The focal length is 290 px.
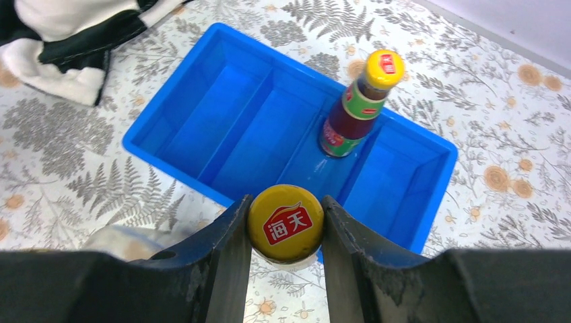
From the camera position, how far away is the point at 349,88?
11.26 inches

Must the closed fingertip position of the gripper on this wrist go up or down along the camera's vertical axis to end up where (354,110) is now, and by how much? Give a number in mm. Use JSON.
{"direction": "up", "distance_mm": 72}

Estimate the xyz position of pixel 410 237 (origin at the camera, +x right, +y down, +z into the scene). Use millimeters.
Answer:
(137, 82, 325)

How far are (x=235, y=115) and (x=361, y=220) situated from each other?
0.233 meters

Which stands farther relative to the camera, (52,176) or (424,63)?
(424,63)

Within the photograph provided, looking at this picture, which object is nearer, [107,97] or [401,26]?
[107,97]

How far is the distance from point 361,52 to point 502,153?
0.268m

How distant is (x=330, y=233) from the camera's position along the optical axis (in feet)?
0.340

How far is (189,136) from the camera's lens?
41.1 centimetres

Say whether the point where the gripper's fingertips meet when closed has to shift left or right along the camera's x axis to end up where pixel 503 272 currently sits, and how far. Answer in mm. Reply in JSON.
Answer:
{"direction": "right", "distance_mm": 25}

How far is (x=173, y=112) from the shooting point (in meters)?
0.375

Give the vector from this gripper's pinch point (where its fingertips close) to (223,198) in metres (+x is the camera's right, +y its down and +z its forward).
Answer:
(-0.068, 0.017, 0.162)

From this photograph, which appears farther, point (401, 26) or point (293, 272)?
point (401, 26)

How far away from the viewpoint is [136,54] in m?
0.446

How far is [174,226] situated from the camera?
38.3 cm

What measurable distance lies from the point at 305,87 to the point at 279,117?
6.4cm

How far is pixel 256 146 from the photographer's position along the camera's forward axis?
1.359 feet

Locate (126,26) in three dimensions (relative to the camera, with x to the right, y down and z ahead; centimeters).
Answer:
(-23.7, -20.2, 42.1)

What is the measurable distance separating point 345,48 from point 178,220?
366mm

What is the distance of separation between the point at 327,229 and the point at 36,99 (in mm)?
500

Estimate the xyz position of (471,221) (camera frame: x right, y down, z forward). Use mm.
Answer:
(261, 80, 411)

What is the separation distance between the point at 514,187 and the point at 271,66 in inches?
15.60

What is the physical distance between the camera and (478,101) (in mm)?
464

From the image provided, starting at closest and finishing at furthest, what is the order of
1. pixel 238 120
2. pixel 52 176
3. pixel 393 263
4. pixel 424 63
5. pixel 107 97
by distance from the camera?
pixel 393 263 < pixel 238 120 < pixel 52 176 < pixel 107 97 < pixel 424 63

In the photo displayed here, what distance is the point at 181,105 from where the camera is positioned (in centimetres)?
38.3

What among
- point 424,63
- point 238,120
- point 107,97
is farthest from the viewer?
point 424,63

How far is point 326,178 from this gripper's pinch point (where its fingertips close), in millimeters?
265
